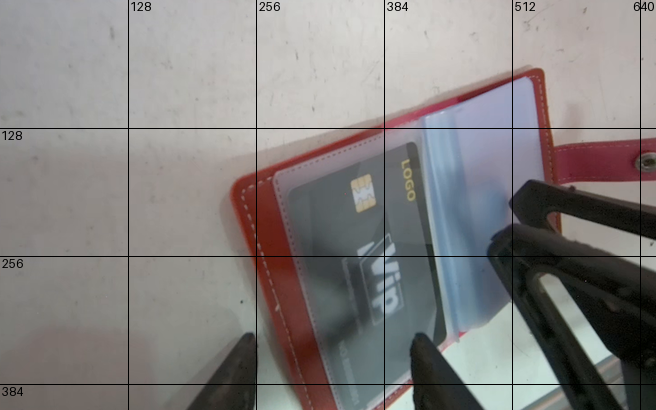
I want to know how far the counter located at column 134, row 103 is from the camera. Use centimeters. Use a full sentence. The image puts the counter located at column 134, row 103 at a depth of 7.9 centimeters.
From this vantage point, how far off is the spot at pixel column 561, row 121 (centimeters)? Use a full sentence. The distance from the camera to the spot at pixel column 561, row 121 comes out to 16.3 centimeters.
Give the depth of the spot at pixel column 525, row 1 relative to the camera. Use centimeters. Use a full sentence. The image puts the spot at pixel column 525, row 1 at a depth of 13.7 centimeters.
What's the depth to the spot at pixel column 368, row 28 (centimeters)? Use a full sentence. In this image, the depth of the spot at pixel column 368, row 28 is roughly 10.3 centimeters.
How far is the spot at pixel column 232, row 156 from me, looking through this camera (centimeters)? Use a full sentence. From the lens, the spot at pixel column 232, row 156 is about 9.2 centimeters away.
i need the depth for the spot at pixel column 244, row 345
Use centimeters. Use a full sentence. Seen from the camera, the spot at pixel column 244, row 345 lies at a depth of 9.0 centimeters.
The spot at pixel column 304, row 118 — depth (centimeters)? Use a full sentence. The depth of the spot at pixel column 304, row 118 is 9.9 centimeters.
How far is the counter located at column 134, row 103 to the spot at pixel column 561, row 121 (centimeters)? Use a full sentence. The Euclidean distance from the counter located at column 134, row 103 to the spot at pixel column 561, row 121 measures 20.1 centimeters.
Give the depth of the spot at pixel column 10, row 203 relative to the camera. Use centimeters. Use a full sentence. Relative to the camera, the spot at pixel column 10, row 203 sits at a depth of 7.2 centimeters.
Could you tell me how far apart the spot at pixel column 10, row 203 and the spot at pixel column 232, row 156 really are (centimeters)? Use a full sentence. The spot at pixel column 10, row 203 and the spot at pixel column 232, row 156 sit about 5.1 centimeters from each other.
